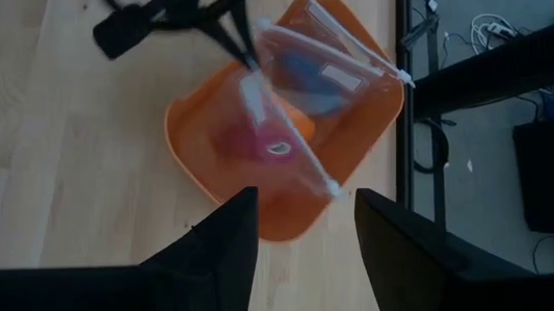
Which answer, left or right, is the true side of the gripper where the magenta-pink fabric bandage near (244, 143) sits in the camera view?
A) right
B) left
B
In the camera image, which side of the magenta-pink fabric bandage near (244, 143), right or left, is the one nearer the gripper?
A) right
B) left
A
